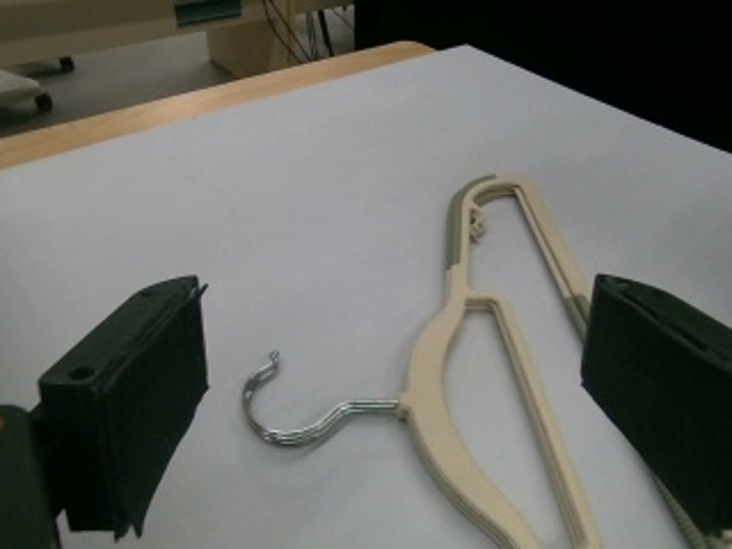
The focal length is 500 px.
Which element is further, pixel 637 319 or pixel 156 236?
pixel 156 236

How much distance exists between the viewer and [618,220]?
0.40 metres

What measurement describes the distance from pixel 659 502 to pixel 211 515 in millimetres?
205

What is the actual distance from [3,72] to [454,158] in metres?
1.79

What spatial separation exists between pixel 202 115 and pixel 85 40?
1.08m

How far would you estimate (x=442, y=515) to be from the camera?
0.727 ft

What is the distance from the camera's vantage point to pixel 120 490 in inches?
2.56

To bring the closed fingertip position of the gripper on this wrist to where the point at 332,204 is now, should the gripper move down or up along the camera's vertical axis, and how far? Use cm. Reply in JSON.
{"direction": "up", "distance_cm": 6.1}

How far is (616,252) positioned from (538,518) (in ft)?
0.71

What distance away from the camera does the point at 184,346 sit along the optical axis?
8.5 centimetres

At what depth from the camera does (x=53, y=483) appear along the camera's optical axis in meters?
0.06

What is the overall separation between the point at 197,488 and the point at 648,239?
0.35 m

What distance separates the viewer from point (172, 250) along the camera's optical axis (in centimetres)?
33.0

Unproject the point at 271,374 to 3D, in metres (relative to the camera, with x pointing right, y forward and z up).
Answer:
(-0.052, 0.268, -0.054)

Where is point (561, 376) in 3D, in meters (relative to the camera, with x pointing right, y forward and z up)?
(0.110, 0.283, -0.057)

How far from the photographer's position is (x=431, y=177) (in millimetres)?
423

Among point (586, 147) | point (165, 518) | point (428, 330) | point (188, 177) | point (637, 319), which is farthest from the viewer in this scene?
point (586, 147)

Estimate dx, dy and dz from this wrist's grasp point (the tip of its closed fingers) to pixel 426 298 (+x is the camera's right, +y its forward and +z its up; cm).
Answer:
(3.4, 20.5, -0.8)

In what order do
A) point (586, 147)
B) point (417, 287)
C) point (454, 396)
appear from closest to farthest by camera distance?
point (454, 396) → point (417, 287) → point (586, 147)

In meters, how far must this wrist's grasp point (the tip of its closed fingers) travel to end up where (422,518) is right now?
0.15

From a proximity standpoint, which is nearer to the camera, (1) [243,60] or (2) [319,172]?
(2) [319,172]

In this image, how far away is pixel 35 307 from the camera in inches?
11.18

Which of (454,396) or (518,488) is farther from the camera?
(454,396)

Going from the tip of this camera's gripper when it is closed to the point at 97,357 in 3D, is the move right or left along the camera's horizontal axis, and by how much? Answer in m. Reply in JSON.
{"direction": "left", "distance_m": 0.041}

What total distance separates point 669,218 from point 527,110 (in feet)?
0.64

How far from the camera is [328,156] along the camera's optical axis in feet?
1.42

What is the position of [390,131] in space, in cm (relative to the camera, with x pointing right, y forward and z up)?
(2.2, 47.5, 13.6)
